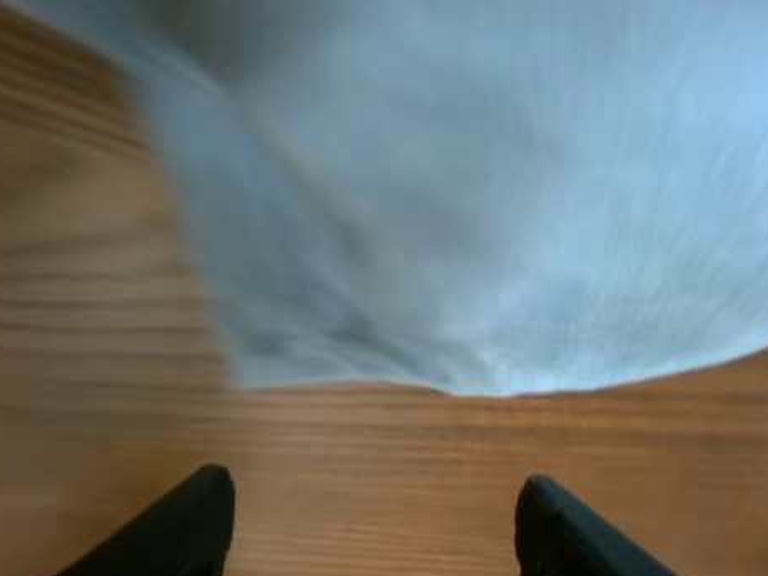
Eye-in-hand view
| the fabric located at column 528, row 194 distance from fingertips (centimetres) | 8 |
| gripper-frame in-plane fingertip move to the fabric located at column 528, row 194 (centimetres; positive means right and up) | [4, 4] |
